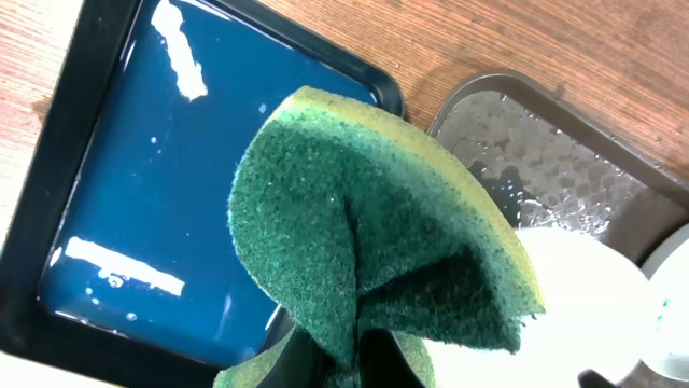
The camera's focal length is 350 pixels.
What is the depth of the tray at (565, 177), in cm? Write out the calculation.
Physical span ≈ 9.6 cm
Opposite edges: (523, 227), (592, 121)
Span in pixels = √((592 − 523)² + (227 − 121)²) = 126 px
Distance = focal length × physical span / span in pixels = 350 × 9.6 / 126 = 26.7 cm
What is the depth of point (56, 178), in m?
0.223
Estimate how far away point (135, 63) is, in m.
0.229
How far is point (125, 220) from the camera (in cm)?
25.2
